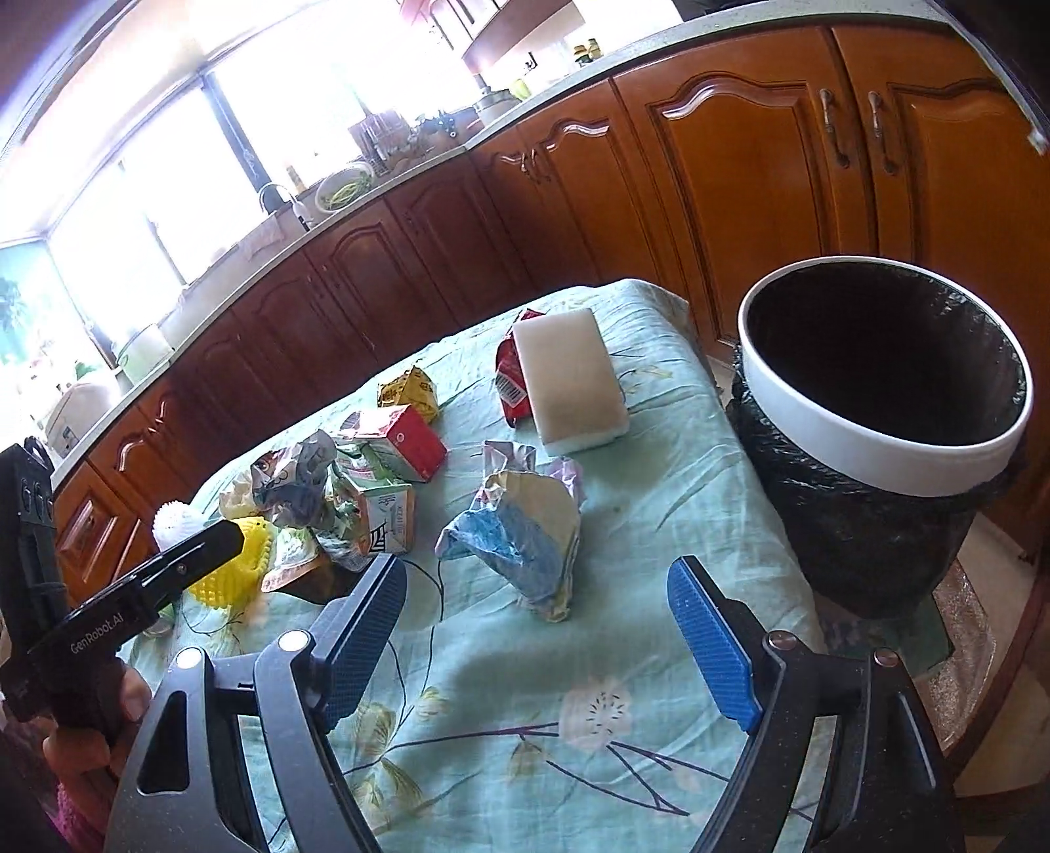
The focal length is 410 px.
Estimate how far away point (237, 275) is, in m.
1.431
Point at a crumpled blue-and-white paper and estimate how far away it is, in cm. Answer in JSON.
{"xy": [519, 532], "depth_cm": 15.5}
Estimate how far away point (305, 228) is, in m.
1.405
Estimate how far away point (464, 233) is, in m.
1.379
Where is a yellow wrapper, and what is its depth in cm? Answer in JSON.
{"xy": [407, 391], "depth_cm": 30.4}
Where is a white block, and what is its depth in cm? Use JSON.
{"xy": [571, 388], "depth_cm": 21.3}
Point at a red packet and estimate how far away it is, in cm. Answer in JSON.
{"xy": [509, 381], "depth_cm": 28.1}
